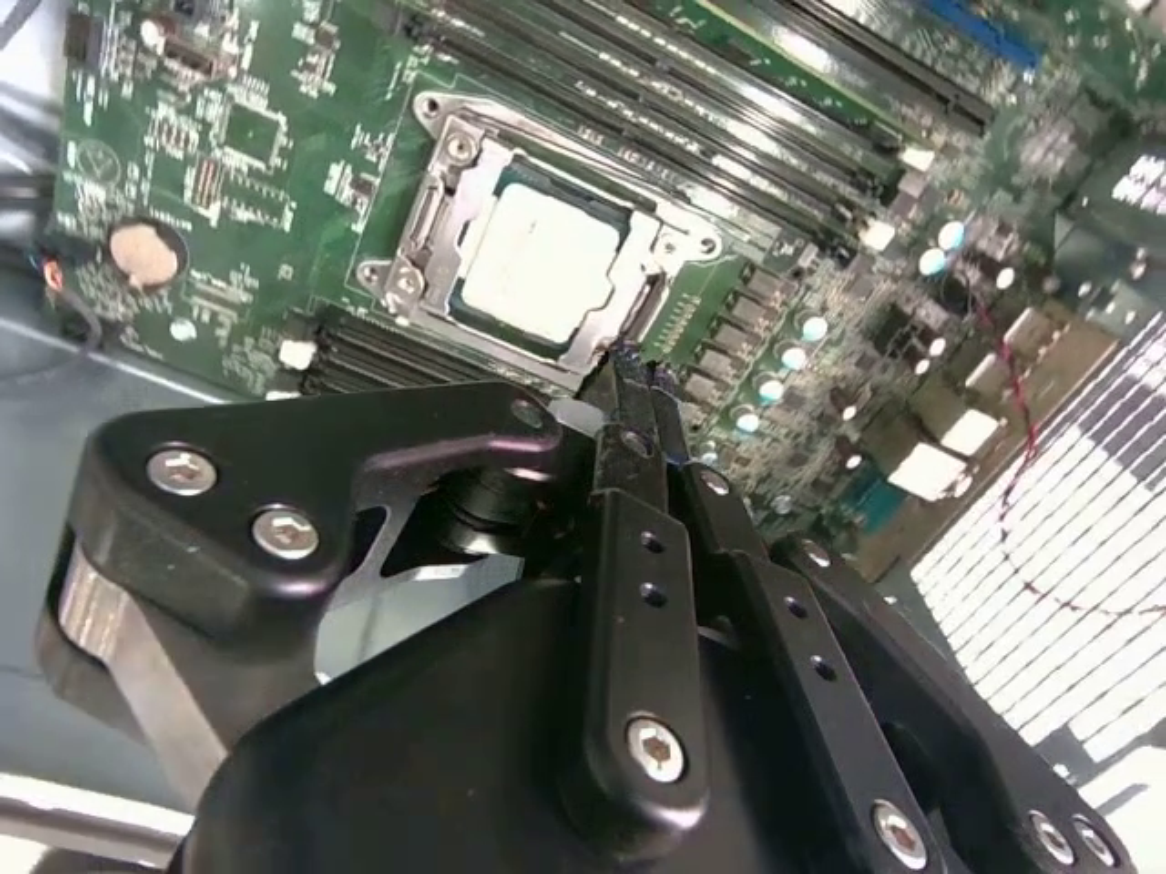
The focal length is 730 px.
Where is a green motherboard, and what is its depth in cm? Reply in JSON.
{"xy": [820, 182], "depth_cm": 21.9}
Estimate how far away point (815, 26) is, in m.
0.192
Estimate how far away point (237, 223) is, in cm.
22.6
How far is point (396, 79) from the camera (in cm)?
20.5
